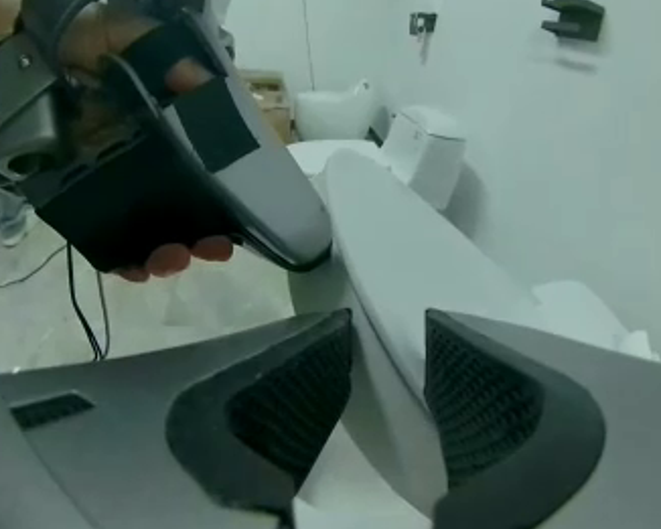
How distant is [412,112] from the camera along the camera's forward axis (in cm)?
110.8

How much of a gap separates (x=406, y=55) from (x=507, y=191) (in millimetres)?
1420

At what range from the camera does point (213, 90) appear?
0.303 feet

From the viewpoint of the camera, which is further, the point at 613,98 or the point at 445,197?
the point at 445,197

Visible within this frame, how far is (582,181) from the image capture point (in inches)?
25.58

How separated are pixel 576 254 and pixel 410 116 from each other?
816 mm

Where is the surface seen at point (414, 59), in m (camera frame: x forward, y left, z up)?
(1.628, -0.524, 1.317)

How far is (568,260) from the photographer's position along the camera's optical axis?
2.475 ft

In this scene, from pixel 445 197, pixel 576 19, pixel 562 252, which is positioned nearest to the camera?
pixel 576 19

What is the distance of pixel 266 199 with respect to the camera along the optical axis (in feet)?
0.345

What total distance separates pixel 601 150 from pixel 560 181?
16.9cm

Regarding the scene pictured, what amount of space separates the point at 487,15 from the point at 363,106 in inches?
49.61

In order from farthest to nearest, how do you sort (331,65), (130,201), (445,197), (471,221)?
(331,65), (471,221), (445,197), (130,201)

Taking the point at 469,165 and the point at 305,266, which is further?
the point at 469,165

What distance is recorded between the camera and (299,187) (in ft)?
0.355

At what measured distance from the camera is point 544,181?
795mm

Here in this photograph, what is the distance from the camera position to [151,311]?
1.109 meters

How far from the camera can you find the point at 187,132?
3.68 inches

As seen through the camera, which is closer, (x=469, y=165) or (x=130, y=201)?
(x=130, y=201)

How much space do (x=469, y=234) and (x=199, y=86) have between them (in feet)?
4.506

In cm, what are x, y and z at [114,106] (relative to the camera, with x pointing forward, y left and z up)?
(9.6, 8.4, 5.2)

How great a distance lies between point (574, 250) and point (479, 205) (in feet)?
1.680

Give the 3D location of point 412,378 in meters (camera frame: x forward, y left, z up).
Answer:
(0.116, -0.029, -0.044)
